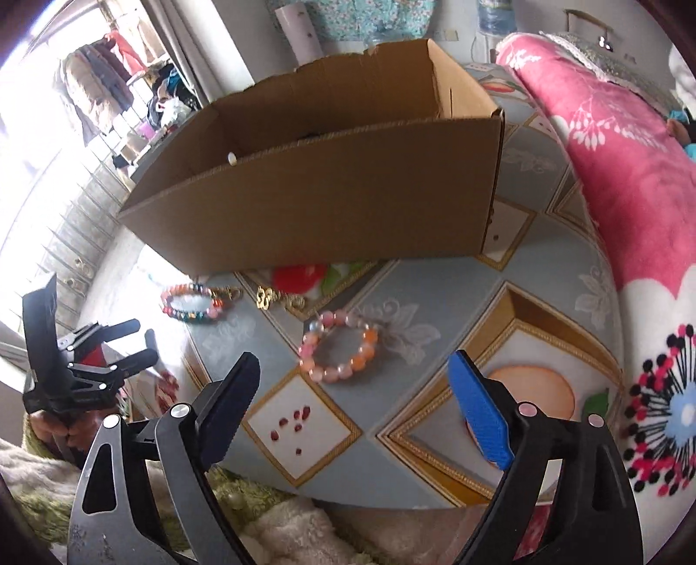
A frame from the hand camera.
What is the distance between the camera and pixel [208, 284]? Use a full sentence.
Answer:
Pixel [208, 284] is at a depth of 252 mm.
For the log: distance between pixel [552, 291] and pixel [176, 367]? Use a full sentence.
Answer:
The actual distance between pixel [552, 291] and pixel [176, 367] is close to 332 mm.
Say the depth of pixel [301, 510]. Use a full sentence.
Answer:
The range from the camera to pixel [301, 510] is 131 mm.
Which of these two is further from the camera: pixel [176, 367], pixel [333, 220]? Use a full sentence.
Answer:
Checking pixel [176, 367] against pixel [333, 220], the farther from the camera turns out to be pixel [176, 367].
Distance of pixel [333, 220] relative to pixel [301, 510]? Use a full sentence.
Answer:
The actual distance between pixel [301, 510] and pixel [333, 220] is close to 199 mm.
